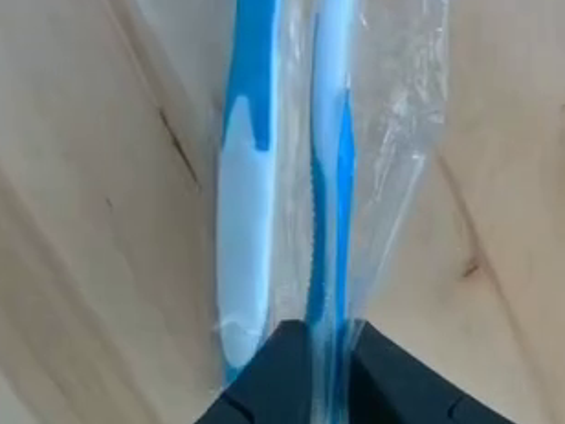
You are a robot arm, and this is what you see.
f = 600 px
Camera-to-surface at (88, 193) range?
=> 137 mm
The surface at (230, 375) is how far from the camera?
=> 143 mm
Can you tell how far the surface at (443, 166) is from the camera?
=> 143 mm
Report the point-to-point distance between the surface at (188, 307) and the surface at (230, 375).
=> 19 mm
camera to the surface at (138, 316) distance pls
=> 141 mm
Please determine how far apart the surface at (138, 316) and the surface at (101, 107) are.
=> 49 mm
